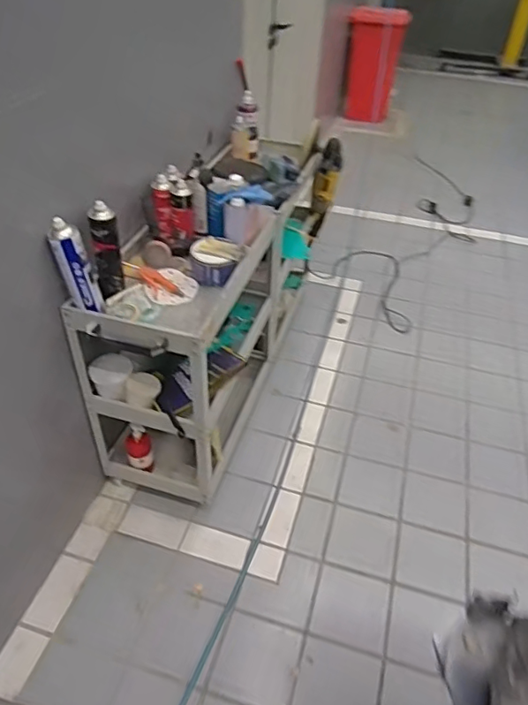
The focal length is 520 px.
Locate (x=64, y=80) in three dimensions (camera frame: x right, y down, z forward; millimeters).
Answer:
(-468, -638, 1229)

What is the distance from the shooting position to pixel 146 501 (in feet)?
5.525

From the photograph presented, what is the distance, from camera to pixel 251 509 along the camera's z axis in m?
1.678

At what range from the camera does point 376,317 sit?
2.484m

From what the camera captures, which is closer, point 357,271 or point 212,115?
point 212,115

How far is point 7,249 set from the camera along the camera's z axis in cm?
122.7

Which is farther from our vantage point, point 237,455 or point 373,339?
point 373,339

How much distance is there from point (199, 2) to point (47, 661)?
193.1 cm

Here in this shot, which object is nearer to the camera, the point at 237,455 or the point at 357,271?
the point at 237,455

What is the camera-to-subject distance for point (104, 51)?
133.7 centimetres

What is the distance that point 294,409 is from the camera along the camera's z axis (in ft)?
6.549

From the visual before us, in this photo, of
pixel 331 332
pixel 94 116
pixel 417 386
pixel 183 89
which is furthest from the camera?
pixel 331 332

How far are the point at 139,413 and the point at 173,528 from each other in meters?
0.400

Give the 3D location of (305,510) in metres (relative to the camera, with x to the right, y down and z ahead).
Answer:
(0.134, 0.513, 1.702)

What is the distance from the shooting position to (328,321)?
2.444m

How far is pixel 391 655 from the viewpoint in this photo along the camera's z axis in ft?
4.508

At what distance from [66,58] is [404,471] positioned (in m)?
1.568

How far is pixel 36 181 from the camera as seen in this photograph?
1.272 m

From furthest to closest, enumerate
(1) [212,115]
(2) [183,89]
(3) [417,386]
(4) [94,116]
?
(3) [417,386], (1) [212,115], (2) [183,89], (4) [94,116]

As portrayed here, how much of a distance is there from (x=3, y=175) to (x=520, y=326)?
223.4 centimetres

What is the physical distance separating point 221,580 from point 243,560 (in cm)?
8.9

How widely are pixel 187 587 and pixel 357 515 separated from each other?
573mm

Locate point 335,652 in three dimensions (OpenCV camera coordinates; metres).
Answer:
(0.187, 0.790, 1.378)
